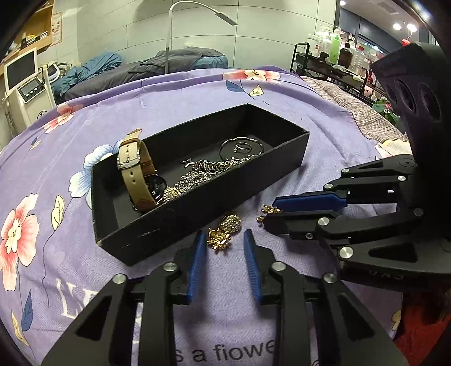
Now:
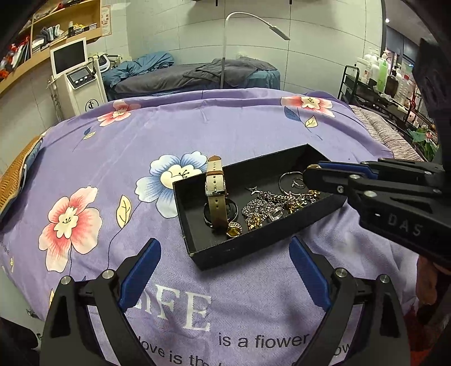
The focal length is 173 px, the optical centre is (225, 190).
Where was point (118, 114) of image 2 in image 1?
[62, 118]
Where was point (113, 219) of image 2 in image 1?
[48, 222]
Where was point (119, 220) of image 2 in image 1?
[53, 222]
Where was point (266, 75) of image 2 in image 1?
[213, 61]
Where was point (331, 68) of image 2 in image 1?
[282, 49]
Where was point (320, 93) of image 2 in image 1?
[267, 67]
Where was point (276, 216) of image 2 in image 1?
hidden
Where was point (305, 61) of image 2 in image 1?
[254, 45]
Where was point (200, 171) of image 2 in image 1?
hidden
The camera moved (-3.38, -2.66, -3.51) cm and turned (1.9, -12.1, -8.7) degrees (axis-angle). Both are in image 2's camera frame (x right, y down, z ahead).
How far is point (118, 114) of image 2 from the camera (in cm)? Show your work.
Match in image 1: (62, 118)
Lens distortion: too large to triangulate
Depth: about 47.7 cm
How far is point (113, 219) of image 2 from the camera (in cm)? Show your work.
Match in image 1: (48, 222)
Lens distortion: too large to triangulate
Depth: about 19.9 cm
